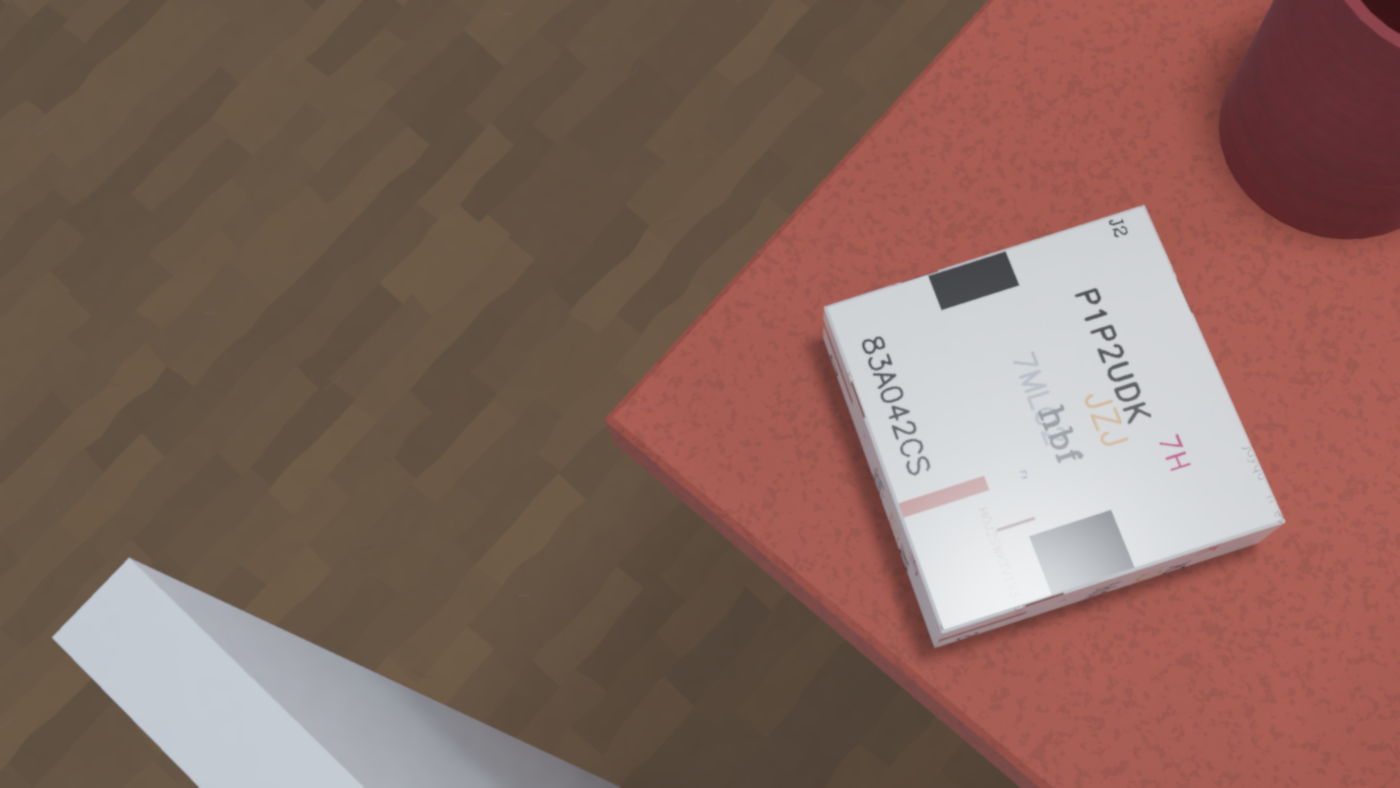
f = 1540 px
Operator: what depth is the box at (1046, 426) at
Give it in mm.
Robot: 400 mm
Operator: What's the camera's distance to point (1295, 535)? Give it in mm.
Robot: 413 mm
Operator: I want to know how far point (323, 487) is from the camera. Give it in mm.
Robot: 1133 mm
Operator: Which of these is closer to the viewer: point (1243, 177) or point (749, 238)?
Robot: point (1243, 177)
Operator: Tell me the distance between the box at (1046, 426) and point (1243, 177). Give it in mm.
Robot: 104 mm
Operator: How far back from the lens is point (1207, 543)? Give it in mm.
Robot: 388 mm
